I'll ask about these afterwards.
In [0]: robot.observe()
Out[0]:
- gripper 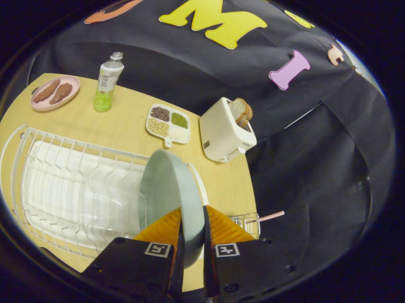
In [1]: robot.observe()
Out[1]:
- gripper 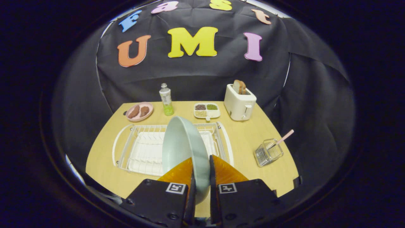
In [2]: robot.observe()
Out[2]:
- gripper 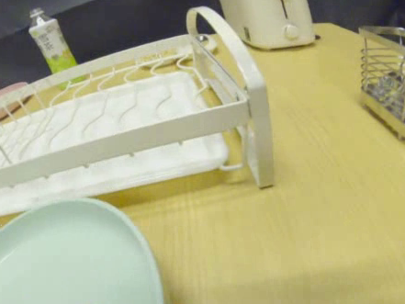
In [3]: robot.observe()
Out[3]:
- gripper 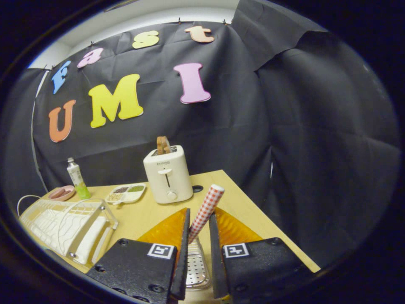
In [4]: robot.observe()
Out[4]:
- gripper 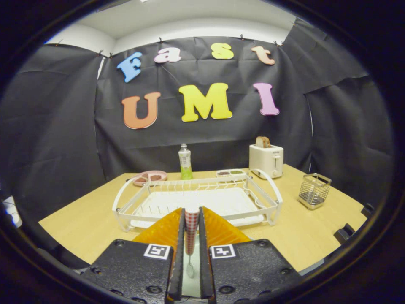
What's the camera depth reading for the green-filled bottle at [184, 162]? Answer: 68.2 centimetres
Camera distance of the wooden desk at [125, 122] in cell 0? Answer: 39.8 centimetres
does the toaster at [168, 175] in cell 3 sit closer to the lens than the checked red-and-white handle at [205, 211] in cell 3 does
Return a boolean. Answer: false
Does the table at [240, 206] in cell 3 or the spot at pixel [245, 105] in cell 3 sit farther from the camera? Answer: the spot at pixel [245, 105] in cell 3
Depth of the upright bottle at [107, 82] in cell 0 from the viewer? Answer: 24.8 centimetres
